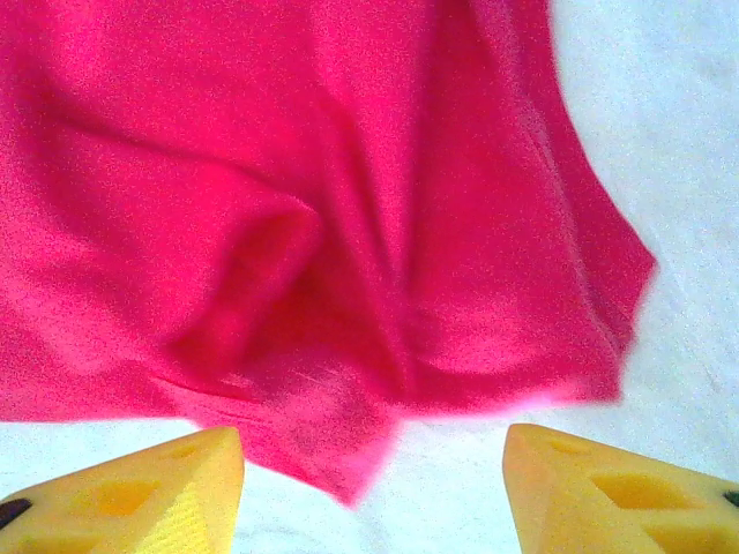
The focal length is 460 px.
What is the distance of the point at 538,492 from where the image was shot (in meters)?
0.076

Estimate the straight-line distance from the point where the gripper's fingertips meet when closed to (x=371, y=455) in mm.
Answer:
97

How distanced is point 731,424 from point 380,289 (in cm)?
13.1

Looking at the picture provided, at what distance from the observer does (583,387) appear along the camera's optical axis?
161mm

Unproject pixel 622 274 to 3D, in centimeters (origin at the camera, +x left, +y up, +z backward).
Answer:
(-8.6, 0.1, -14.9)

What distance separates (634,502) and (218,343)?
142 millimetres

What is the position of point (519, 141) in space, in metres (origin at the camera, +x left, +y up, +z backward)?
(-0.048, 0.042, -0.139)

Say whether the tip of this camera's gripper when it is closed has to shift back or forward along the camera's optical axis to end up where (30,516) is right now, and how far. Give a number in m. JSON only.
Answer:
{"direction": "back", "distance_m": 0.032}

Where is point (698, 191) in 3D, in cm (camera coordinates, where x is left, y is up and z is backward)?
(-10.6, 2.8, -14.2)

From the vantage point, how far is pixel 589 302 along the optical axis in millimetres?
152

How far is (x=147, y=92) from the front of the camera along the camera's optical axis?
15.5 centimetres

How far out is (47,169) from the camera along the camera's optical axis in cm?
15.7

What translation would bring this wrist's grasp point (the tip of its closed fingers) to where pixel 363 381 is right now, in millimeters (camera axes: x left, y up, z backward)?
(2, -4, -78)

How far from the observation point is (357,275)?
15.9 centimetres

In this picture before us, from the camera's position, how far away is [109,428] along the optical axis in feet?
0.668

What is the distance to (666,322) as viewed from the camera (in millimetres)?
153

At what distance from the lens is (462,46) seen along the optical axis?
13.6cm

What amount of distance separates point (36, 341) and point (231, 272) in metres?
0.093

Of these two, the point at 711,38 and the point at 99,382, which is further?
the point at 99,382

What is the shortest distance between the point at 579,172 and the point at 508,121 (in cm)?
2.9

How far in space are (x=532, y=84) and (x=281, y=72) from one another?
0.080 meters

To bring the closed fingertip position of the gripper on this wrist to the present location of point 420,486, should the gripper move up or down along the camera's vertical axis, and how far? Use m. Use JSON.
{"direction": "down", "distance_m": 0.049}

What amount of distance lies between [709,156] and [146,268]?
191 mm
